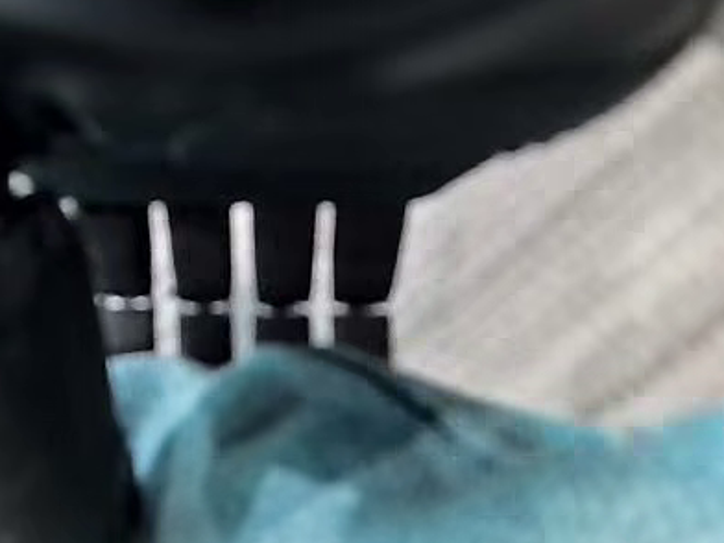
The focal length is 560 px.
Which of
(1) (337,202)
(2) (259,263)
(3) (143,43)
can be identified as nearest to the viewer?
(3) (143,43)

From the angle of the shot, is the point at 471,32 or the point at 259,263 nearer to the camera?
the point at 471,32

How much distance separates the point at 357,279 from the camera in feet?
0.416

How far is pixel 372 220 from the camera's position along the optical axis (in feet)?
0.375

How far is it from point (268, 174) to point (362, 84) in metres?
0.019

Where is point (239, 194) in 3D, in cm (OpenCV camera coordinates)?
(-1.7, -1.1, 7.7)

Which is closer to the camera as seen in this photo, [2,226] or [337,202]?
[2,226]

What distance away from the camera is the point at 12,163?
5.8 centimetres

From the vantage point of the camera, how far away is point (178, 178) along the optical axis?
7.1 centimetres

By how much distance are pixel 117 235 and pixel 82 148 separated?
7.0cm

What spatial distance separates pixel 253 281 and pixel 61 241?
7.0cm

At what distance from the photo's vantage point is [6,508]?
0.206 feet

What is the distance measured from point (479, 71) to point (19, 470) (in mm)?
69

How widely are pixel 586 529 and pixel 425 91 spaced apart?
0.053 meters

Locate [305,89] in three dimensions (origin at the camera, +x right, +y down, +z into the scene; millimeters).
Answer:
(-6, -18, 56)

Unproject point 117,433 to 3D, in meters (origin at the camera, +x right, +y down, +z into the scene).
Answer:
(-0.039, 0.026, 0.083)

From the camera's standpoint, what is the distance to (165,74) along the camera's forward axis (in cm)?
5.2

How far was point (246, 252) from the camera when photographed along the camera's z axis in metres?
0.134

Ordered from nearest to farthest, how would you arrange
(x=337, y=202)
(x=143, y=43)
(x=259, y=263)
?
(x=143, y=43), (x=337, y=202), (x=259, y=263)

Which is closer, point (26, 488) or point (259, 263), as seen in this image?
point (26, 488)

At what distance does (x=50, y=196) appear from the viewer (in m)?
0.065

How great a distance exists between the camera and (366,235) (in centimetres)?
11.8

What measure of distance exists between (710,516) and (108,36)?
76 millimetres
